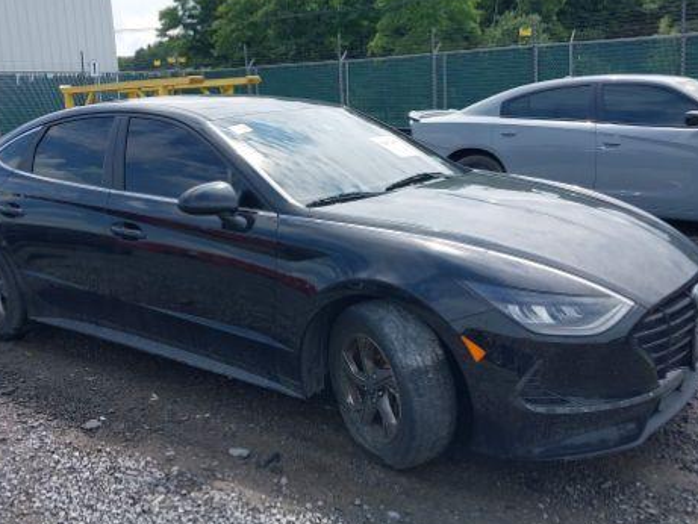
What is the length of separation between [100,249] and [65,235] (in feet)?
1.01

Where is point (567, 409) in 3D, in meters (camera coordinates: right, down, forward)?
(0.79, 0.53, 2.98)

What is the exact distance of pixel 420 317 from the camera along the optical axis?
10.4 feet

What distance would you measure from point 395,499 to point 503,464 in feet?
1.75

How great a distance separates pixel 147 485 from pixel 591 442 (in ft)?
5.75

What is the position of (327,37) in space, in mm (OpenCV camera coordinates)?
(-1396, -14718, 52980)

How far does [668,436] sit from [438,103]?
48.9ft

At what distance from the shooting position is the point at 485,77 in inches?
676

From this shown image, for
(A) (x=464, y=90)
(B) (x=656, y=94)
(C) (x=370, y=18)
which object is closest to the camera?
(B) (x=656, y=94)

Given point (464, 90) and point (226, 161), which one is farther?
point (464, 90)

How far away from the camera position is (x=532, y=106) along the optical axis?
321 inches

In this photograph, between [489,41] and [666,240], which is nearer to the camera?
[666,240]

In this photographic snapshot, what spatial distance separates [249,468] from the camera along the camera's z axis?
3.43 metres

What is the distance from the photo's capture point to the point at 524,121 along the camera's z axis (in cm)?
809

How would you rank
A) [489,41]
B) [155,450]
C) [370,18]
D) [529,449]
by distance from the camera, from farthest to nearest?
[370,18], [489,41], [155,450], [529,449]

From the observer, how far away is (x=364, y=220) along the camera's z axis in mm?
3488

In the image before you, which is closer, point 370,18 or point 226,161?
point 226,161

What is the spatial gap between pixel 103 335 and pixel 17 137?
1.51m

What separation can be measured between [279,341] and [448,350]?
0.82 m

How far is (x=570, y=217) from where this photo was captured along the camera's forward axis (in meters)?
3.71

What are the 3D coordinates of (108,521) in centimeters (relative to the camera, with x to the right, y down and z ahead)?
(-91, 98, 304)

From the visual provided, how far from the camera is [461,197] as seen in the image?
3921 mm

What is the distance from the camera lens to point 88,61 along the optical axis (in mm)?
30803
